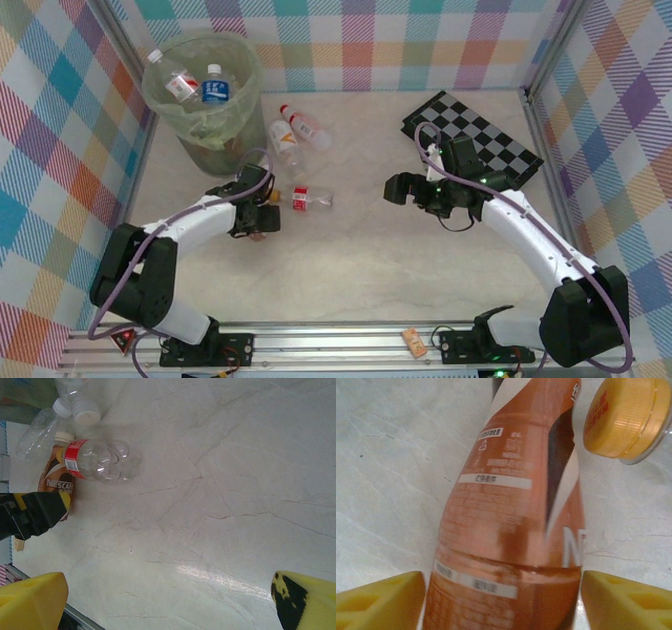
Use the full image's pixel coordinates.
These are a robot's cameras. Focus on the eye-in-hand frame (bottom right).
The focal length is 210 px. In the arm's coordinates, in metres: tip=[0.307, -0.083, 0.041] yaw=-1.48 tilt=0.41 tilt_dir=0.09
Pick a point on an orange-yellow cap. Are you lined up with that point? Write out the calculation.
Orange-yellow cap: pixel (624, 415)
Where the gripper would land: (502, 582)
Offset right in the image ~ 0.041 m
Offset up in the image ~ 0.066 m
Image right, in the arm's axes = (cos(yaw), sin(yaw)) = (cos(-1.48), sin(-1.48)) = (0.091, -0.996)
Image up, in the arm's axes = (-sin(yaw), cos(yaw)) = (0.996, 0.091)
Move = offset right * image right + offset up * image up = 0.041 * (0.091, -0.996) + 0.066 * (0.996, 0.091) = (0.069, -0.035) m
Goal = tip + move = (0.307, -0.083) + (0.069, -0.035) = (0.376, -0.118) m
Distance to move = sqrt(0.069**2 + (-0.035)**2) = 0.077 m
Lined up (within 0.02 m)? 0.077 >= 0.02, so no
